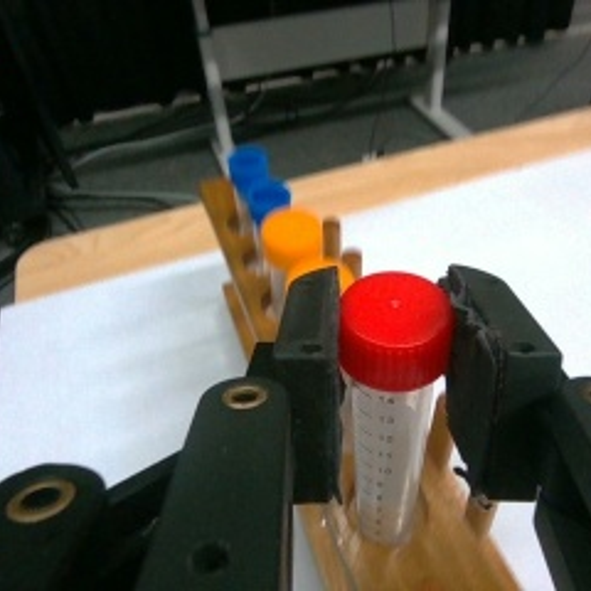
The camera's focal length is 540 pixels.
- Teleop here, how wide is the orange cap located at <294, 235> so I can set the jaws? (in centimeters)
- roughly 2.0 centimeters
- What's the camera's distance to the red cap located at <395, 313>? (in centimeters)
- roughly 8.8 centimeters
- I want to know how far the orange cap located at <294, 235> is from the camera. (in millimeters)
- roughly 178 millimeters
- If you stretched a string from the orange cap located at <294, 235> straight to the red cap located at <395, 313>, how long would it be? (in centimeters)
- roughly 9.7 centimeters
